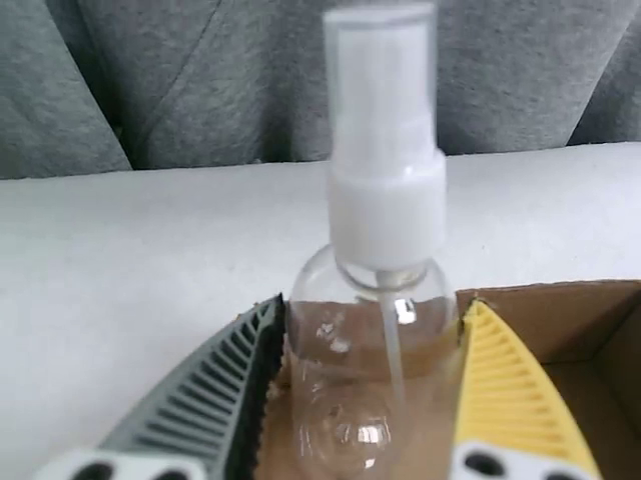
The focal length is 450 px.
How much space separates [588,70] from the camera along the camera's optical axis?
11.85 inches

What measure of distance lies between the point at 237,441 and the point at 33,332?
198mm

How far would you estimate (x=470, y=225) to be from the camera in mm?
291

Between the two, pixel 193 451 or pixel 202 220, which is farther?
pixel 202 220

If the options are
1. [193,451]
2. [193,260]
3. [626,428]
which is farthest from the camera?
[193,260]

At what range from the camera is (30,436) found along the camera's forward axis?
0.634ft

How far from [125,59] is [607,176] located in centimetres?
33.5

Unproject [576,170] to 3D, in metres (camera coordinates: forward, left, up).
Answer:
(0.329, -0.184, 0.052)

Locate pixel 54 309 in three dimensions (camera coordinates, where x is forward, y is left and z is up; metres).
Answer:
(0.243, 0.143, -0.036)

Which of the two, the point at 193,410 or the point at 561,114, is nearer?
the point at 193,410

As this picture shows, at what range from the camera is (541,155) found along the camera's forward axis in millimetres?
345

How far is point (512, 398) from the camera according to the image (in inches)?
3.44

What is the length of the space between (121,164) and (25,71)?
83 mm

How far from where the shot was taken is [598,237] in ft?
0.908

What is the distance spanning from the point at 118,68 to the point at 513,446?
31.0 centimetres

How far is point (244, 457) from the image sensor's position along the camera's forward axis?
3.38 inches

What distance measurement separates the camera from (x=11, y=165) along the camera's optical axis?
333mm
